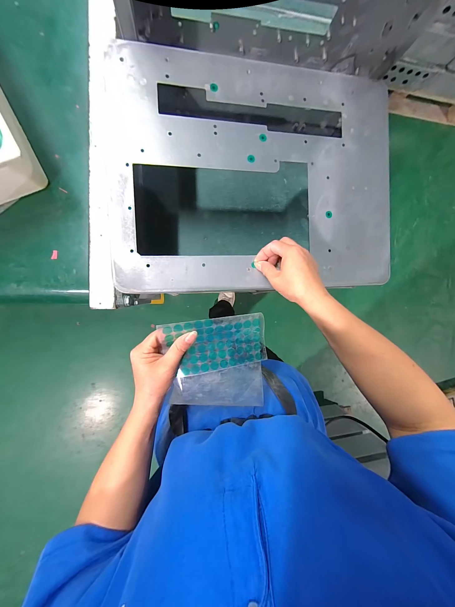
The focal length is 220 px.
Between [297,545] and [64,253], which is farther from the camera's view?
[64,253]

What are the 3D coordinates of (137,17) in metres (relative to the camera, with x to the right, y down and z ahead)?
(-0.161, -0.509, 0.393)

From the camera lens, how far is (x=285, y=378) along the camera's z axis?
1.434 feet

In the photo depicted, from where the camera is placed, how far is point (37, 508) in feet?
3.835

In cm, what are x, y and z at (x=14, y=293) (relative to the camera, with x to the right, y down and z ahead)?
(-39.1, -1.7, 40.5)

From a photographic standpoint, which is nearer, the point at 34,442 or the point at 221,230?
the point at 221,230

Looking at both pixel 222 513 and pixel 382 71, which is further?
pixel 382 71

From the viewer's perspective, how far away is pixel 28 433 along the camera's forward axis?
1.160 metres

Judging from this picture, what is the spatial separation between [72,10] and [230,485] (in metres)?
0.778

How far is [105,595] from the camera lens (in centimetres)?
18.5

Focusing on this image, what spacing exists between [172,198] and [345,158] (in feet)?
1.047

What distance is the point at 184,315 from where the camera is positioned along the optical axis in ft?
3.918

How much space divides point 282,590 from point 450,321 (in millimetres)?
1933

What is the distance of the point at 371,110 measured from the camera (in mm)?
372

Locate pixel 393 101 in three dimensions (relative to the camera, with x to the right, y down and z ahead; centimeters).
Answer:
(93.0, -113.3, 123.9)

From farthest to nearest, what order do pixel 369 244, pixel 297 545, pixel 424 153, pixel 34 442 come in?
1. pixel 424 153
2. pixel 34 442
3. pixel 369 244
4. pixel 297 545

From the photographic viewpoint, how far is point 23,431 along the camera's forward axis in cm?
115.7

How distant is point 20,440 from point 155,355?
147.5 cm

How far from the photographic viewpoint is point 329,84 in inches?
14.10

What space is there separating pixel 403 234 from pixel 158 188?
155.4 cm

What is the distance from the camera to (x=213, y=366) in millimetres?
296

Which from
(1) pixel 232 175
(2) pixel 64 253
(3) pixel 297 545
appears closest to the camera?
(3) pixel 297 545

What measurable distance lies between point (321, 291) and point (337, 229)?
0.155 m
